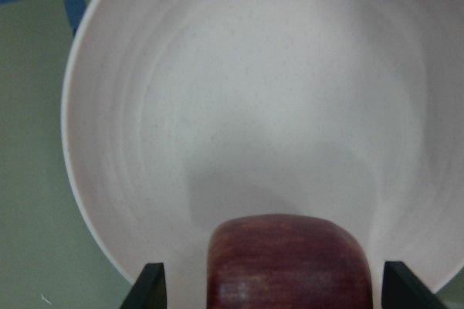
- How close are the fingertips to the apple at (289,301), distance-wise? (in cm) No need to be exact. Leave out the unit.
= 4
